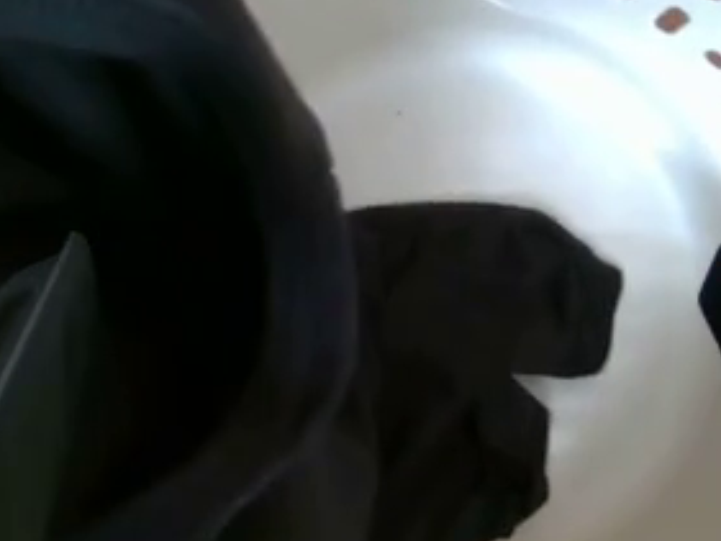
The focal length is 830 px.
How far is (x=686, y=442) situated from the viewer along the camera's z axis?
0.474 meters

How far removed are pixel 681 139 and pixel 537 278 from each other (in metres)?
0.114

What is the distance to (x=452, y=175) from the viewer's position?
50.2 cm

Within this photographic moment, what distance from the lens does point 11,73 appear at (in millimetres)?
155

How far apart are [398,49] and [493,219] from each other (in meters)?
0.113

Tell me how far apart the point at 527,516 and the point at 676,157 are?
0.736ft

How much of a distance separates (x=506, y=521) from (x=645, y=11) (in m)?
0.286

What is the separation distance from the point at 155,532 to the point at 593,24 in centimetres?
40.2

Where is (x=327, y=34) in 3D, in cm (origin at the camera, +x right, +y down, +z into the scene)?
(-1.9, -13.3, 47.9)

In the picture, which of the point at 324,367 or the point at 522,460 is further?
the point at 522,460

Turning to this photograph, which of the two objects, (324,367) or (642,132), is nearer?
(324,367)

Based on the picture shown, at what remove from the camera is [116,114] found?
0.164 meters

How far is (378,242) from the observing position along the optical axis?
48.9 cm

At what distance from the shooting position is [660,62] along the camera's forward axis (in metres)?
0.468

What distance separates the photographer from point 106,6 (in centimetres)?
14.9

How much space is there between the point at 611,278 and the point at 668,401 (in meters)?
0.079

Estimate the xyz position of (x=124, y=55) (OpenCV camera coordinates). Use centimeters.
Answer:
(-4.4, -4.0, 15.6)

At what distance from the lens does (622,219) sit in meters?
0.501

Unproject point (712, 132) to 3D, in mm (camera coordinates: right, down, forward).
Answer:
(197, -77, 474)

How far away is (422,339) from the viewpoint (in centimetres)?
47.5
